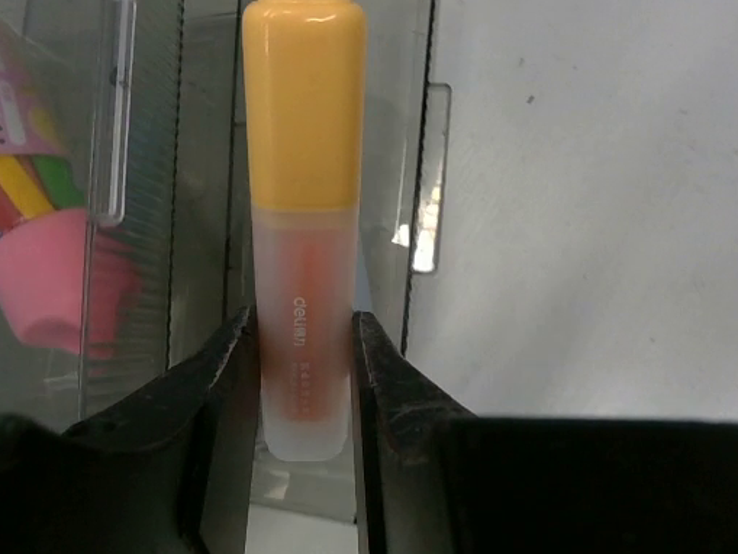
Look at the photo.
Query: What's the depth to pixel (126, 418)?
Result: About 7.7 centimeters.
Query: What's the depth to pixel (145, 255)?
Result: About 18.5 centimeters.
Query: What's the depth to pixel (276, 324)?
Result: About 13.2 centimeters.
